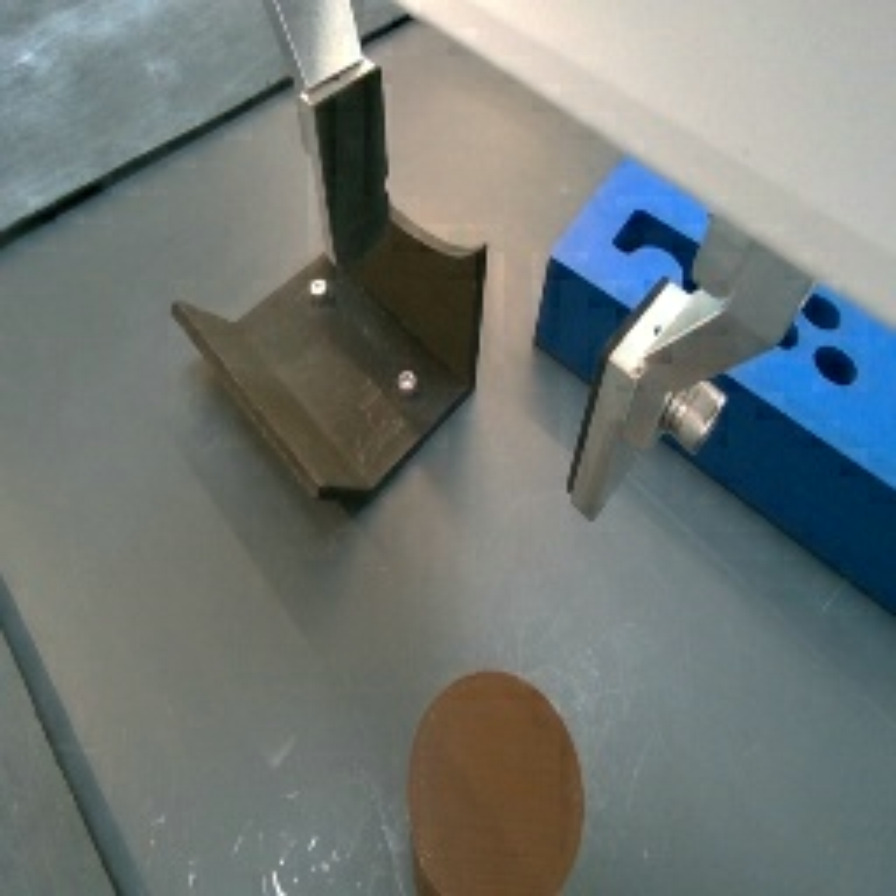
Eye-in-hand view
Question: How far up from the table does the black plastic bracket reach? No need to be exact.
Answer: Its top is 6 centimeters up.

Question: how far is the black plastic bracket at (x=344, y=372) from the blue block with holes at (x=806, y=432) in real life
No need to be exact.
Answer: Roughly 22 centimeters in a straight line.

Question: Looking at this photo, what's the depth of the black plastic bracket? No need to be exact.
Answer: 30 centimeters from the camera.

